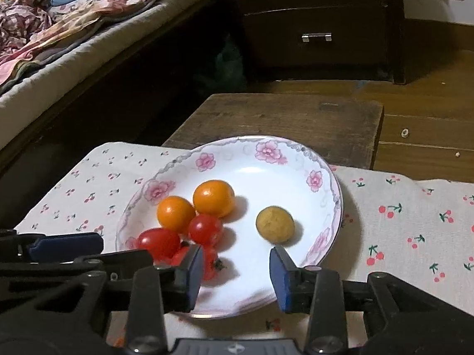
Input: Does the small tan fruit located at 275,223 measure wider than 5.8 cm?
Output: no
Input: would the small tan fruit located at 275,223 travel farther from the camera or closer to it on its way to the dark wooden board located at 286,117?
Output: farther
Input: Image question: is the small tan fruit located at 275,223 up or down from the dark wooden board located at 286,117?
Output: down
